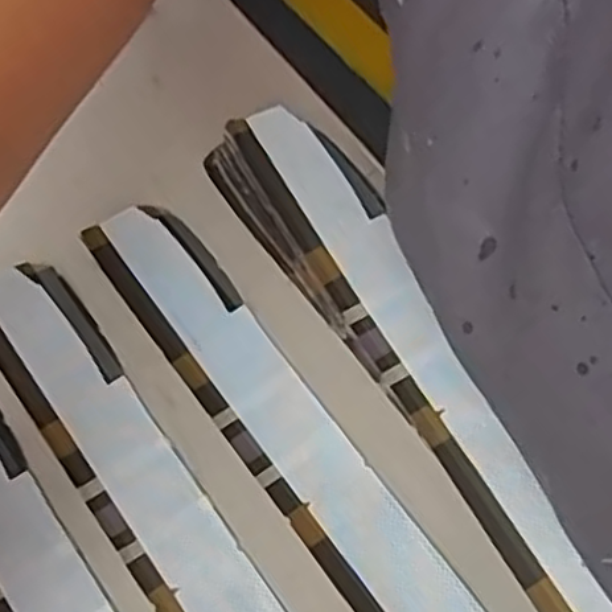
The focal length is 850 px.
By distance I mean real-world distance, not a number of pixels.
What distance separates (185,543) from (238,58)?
8.00 inches

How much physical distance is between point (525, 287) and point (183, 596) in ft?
0.497

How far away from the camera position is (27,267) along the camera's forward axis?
31.8cm

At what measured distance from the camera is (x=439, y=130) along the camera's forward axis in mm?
222

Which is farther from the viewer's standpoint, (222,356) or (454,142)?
(222,356)

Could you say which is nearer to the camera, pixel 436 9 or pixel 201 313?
pixel 436 9

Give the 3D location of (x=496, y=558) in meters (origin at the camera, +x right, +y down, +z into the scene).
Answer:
(0.062, 0.082, 0.268)

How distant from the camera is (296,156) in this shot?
0.326 metres

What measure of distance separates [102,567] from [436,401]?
0.124 metres

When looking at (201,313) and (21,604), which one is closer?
(21,604)

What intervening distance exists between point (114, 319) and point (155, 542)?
8.5cm

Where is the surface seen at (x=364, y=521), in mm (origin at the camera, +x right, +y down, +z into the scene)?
(20, 73, 282)

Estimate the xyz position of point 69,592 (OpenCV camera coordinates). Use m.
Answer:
(-0.077, 0.094, 0.269)

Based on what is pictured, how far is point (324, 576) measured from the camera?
270 millimetres

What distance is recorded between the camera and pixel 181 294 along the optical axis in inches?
12.52

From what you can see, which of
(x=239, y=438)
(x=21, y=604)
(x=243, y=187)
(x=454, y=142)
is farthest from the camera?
(x=243, y=187)

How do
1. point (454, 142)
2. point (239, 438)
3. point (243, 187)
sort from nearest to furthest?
point (454, 142)
point (239, 438)
point (243, 187)

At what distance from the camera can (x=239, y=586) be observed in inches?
10.60

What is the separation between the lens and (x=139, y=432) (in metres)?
0.295

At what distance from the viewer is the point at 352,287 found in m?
0.304

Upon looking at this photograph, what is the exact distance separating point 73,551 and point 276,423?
0.081 m

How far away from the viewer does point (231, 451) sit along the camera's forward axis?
11.55 inches

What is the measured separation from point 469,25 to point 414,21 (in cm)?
3.0
